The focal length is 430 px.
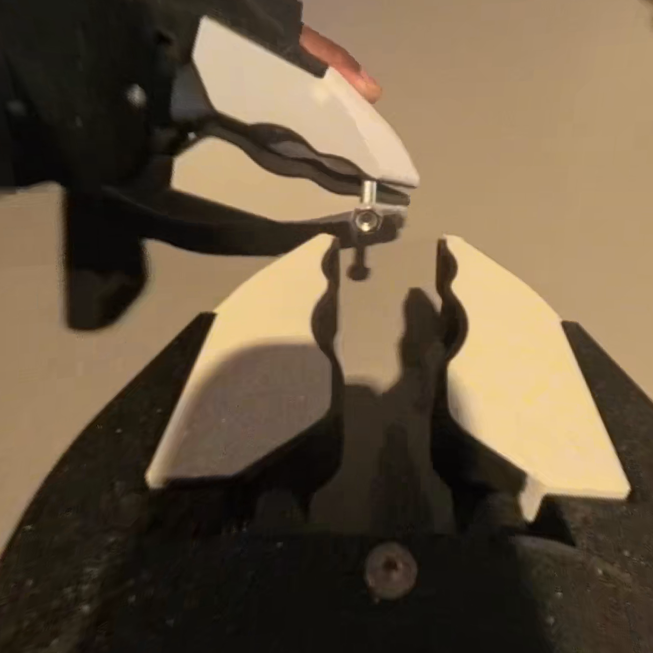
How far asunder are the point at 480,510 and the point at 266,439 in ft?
0.108

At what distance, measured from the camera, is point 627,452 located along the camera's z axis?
63 mm

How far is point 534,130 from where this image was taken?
219 mm

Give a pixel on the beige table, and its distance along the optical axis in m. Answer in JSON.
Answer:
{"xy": [570, 198], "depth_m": 0.201}

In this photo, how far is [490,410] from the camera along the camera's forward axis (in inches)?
2.78

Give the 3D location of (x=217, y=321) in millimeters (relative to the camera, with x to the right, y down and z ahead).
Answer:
(-21, -2, 94)

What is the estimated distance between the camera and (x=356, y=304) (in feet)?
0.661

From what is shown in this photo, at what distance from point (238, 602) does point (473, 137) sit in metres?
0.238

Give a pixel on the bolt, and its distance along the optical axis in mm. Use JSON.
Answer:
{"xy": [364, 216], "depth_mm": 162}

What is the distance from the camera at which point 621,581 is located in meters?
0.048

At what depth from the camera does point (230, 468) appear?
0.225ft

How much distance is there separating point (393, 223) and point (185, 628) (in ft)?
0.620

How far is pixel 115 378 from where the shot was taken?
0.208m

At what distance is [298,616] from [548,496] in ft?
0.118

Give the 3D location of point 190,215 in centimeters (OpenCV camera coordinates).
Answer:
(-5.3, -4.6, 17.9)

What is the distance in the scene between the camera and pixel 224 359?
8.5 centimetres
